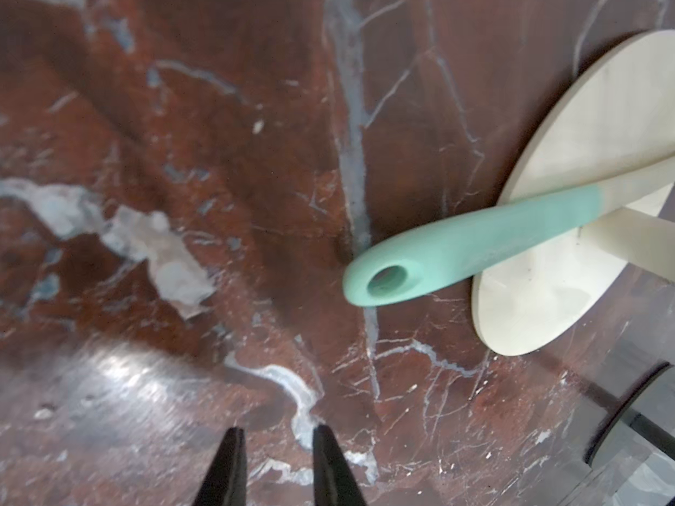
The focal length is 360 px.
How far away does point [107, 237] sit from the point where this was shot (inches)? Approximately 2.8 in
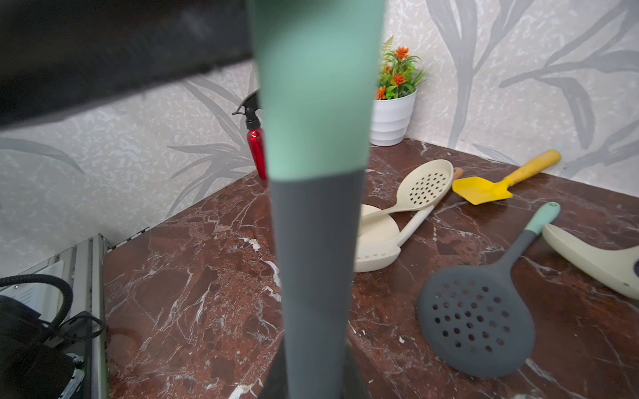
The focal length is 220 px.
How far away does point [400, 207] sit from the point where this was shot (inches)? Approximately 15.6 in
